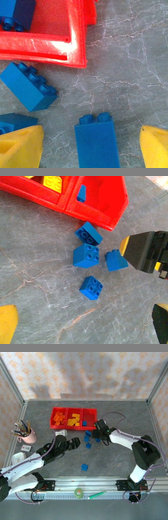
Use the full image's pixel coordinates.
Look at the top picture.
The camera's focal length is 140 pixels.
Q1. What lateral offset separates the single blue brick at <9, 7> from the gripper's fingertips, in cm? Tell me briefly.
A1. Probably 8.1 centimeters left.

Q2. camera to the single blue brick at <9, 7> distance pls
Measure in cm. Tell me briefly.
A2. Roughly 13.9 centimeters.

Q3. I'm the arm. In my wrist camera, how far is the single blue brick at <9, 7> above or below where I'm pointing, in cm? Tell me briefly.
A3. Estimate: 7.3 centimeters up.

